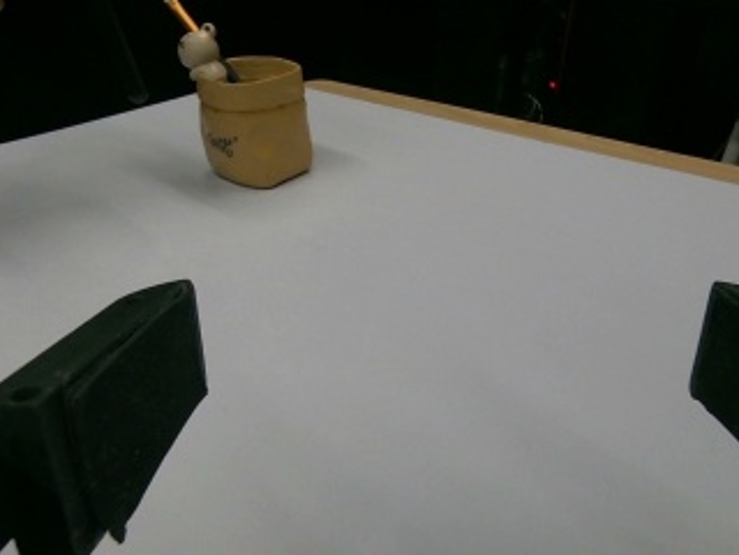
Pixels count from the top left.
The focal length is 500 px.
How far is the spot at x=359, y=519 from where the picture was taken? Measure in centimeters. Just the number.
16.2
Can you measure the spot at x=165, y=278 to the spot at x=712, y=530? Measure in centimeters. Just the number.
26.9
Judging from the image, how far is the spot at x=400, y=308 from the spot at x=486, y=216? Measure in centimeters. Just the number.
11.0
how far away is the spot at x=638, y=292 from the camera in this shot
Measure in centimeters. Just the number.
24.9
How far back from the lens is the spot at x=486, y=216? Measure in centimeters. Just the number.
32.3
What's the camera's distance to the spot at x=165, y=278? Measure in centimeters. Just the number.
28.4
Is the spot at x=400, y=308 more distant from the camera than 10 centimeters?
yes
